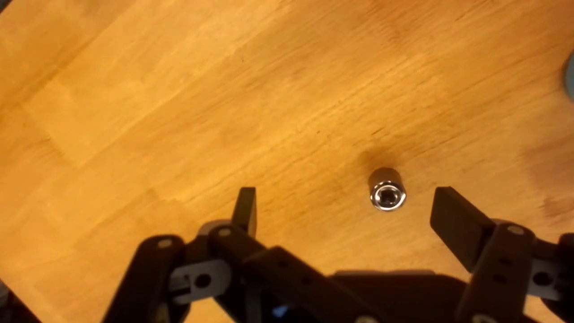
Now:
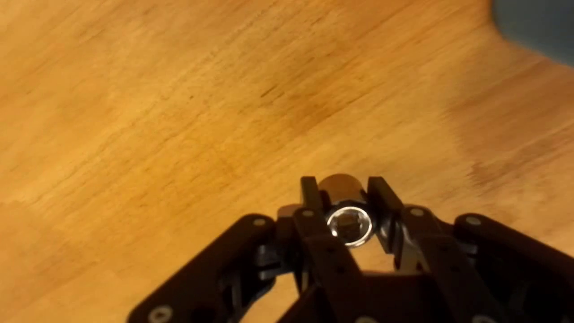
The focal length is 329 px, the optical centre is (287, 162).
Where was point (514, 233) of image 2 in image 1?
on the gripper
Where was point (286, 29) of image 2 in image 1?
[397, 88]
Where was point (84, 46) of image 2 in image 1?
[248, 93]
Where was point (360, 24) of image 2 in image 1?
[455, 86]
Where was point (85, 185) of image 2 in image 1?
[227, 191]
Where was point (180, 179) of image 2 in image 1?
[299, 192]
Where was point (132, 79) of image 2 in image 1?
[277, 117]
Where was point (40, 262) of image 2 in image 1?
hidden
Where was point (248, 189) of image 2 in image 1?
[351, 204]
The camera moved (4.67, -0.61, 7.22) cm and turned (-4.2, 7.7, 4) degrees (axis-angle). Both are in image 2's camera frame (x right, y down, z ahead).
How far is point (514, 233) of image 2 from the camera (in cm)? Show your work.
In image 1: it moves with the camera, so can't triangulate
Depth by eye ≈ 11.4 cm
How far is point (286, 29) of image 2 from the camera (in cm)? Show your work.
In image 1: (397, 88)
Lens distortion: small
Without the rotation = (397, 88) rotated by (4.2, -7.7, -4) degrees = (345, 59)
Shift in x = 345 - 286 = 59 px
Pixels from centre = 345 - 287 = 58 px
Depth = (focal length * move right - pixels from centre * move ahead) / shift = (329 * 4.67 - 58 * 7.22) / 59 = (1536.43 - 418.76) / 59 = 1117.67 / 59 = 18.9 cm
